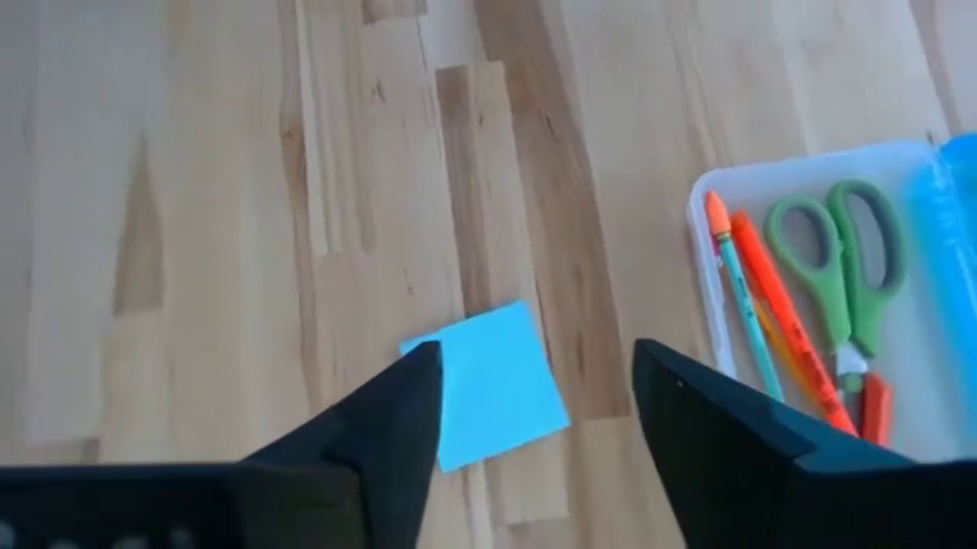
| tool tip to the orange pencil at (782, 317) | 22.4 centimeters |
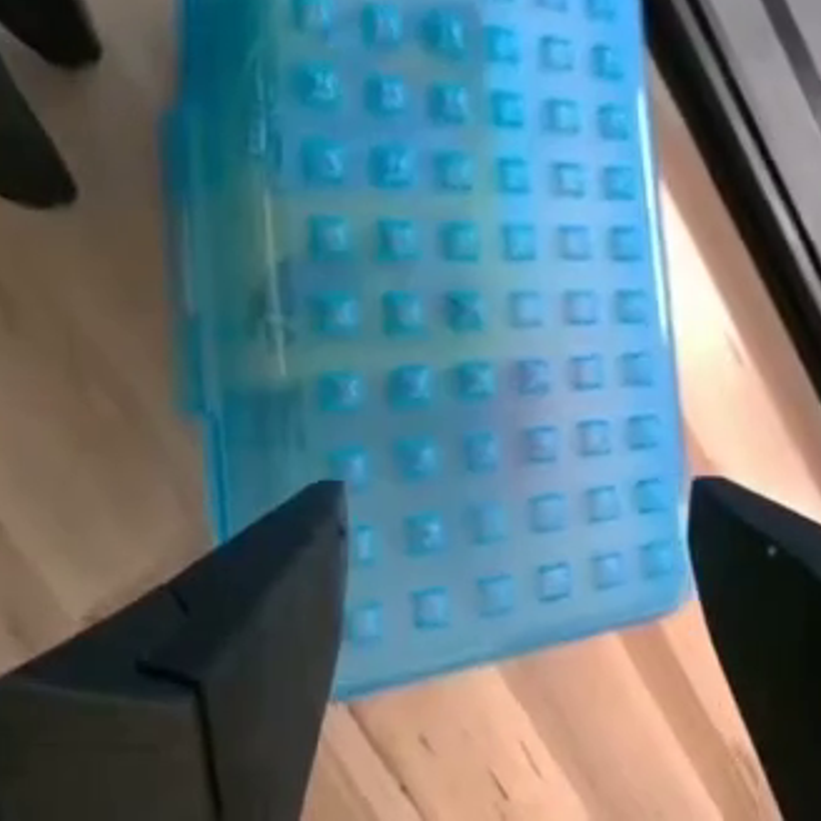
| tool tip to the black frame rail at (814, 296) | 27.7 centimeters |
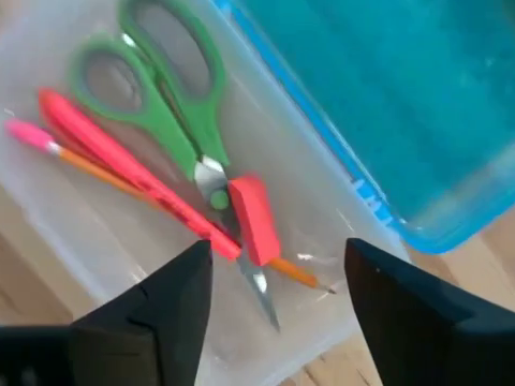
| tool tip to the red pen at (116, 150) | 12.1 centimeters |
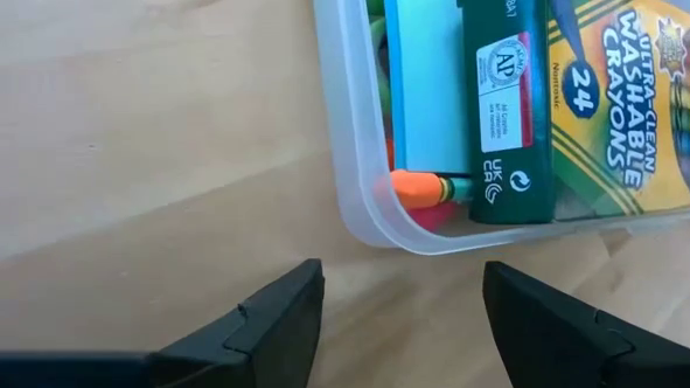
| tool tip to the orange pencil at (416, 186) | 2.8 centimeters |
